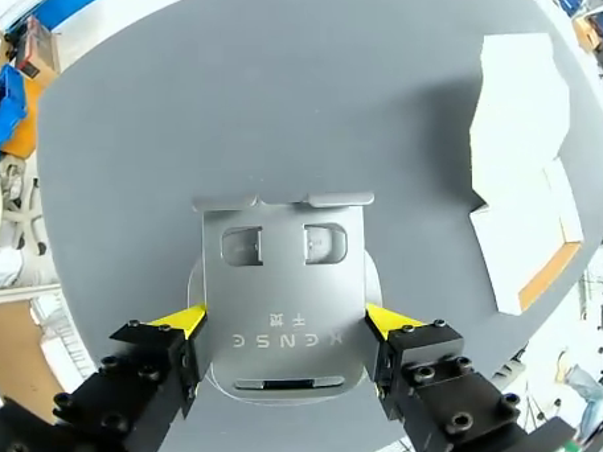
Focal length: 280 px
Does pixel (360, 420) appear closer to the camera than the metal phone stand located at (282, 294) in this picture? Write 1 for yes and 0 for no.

0

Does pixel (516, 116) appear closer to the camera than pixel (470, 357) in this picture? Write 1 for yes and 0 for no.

1

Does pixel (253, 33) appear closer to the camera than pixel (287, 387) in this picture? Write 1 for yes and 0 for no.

0

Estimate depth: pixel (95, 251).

263 millimeters

